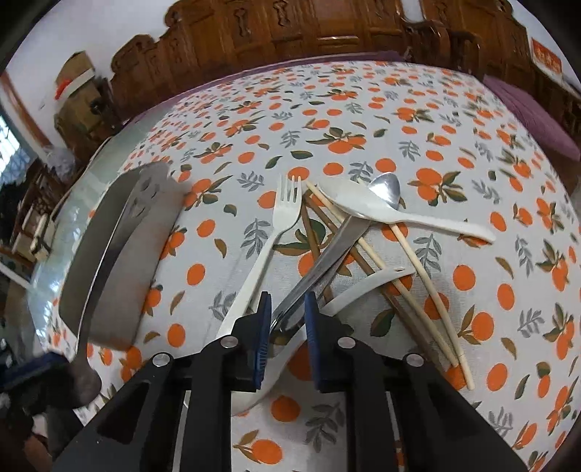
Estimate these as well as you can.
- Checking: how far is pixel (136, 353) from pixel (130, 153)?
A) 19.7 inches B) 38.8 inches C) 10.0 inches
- A
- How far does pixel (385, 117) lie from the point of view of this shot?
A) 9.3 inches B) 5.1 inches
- A
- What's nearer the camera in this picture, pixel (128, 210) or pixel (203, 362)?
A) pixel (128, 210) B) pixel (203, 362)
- B
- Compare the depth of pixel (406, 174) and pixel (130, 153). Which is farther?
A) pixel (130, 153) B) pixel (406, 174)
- A
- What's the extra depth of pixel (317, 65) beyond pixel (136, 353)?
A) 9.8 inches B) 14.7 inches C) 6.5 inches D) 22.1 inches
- A
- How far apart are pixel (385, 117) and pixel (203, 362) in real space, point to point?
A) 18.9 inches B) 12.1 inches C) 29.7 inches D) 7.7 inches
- B
